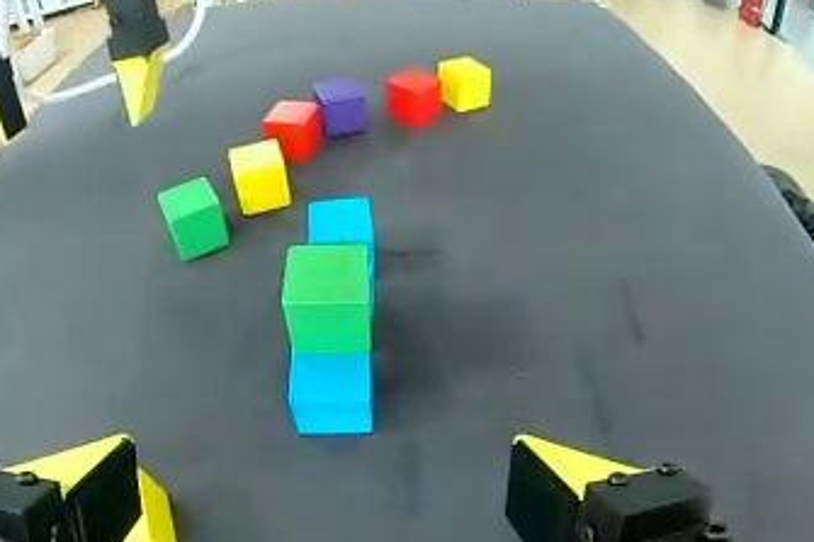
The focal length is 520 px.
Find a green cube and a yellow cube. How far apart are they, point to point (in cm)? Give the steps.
Green cube: pixel (329, 300), depth ≈ 17.5 cm
Yellow cube: pixel (258, 166), depth ≈ 28.8 cm
Offset across the image ≈ 8.1 cm
Depth offset = 28.8 - 17.5 = 11.3 cm
Total distance = √(offset across the image² + depth offset²) = √(8.1² + 11.3²) = 13.9 cm
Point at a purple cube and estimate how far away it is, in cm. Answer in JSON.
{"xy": [343, 110], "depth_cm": 34.4}
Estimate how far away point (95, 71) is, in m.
0.515
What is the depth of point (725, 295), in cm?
22.7
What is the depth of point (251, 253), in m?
0.280
